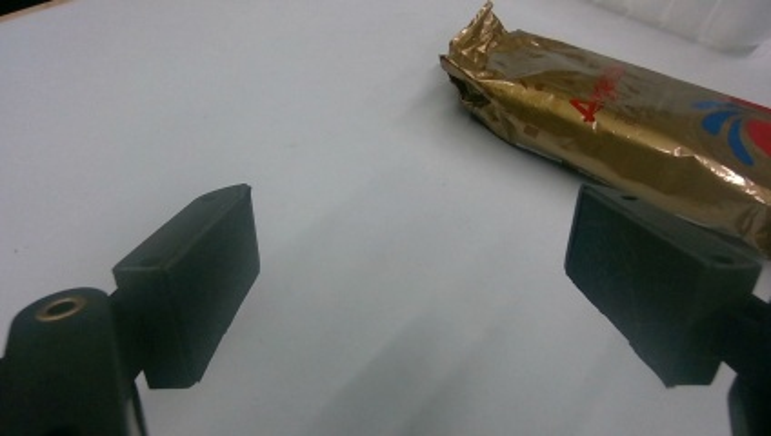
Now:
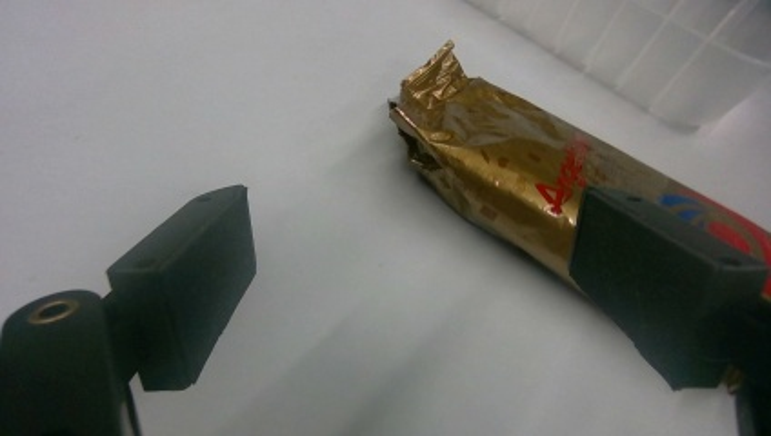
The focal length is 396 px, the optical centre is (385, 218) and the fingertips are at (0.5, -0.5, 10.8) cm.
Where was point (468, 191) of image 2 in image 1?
[512, 116]
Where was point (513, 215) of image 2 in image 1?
[552, 128]
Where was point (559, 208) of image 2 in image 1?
[591, 116]
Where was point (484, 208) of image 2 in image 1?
[527, 127]
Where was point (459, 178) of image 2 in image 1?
[502, 105]
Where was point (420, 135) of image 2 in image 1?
[467, 75]
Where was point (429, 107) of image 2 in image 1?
[475, 60]
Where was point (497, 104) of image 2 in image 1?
[535, 48]
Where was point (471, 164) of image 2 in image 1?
[512, 92]
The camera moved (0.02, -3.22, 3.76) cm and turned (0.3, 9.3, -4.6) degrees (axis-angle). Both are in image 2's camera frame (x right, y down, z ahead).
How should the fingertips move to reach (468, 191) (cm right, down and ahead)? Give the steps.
In image 1: (512, 116)
Lens distortion: small
With the camera's turn undone = (512, 116) rotated by (-0.3, -9.3, 4.6) degrees = (451, 130)
Shift in y = 130 - 191 = -61 px
Pixels from centre = 130 - 218 = -88 px
Depth = (focal length * move down - pixels from centre * move ahead) / shift = (396 * (-3.22) - (-88) * 3.76) / (-61) = (-1275.12 - (-330.88)) / (-61) = -944.24 / (-61) = 15.5 cm
Right of the camera = (x - centre x) * depth / focal length = (468 - 385) * 15.5 / 396 = 3.2 cm
Down from the camera = (y - centre y) * depth / focal length = (191 - 218) * 15.5 / 396 = -1.1 cm
Offset = (right, down, depth) - fingertips = (3.2, -1.1, 15.5) - (0.5, -0.5, 10.8) = (2.7, -0.6, 4.7) cm
Is that point where the fingertips would close? no
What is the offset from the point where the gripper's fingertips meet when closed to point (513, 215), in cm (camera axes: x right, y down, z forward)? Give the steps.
In image 1: (552, 128)
Lens distortion: small
With the camera's turn undone = (552, 128) rotated by (-0.3, -9.3, 4.6) degrees = (487, 145)
Shift in y = 145 - 215 = -70 px
Pixels from centre = 145 - 218 = -73 px
Depth = (focal length * move down - pixels from centre * move ahead) / shift = (396 * (-3.22) - (-73) * 3.76) / (-70) = (-1275.12 - (-274.48)) / (-70) = -1000.64 / (-70) = 14.3 cm
Right of the camera = (x - centre x) * depth / focal length = (513 - 385) * 14.3 / 396 = 4.6 cm
Down from the camera = (y - centre y) * depth / focal length = (215 - 218) * 14.3 / 396 = -0.1 cm
Offset = (right, down, depth) - fingertips = (4.6, -0.1, 14.3) - (0.5, -0.5, 10.8) = (4.1, 0.4, 3.5) cm
Is that point where the fingertips would close? no
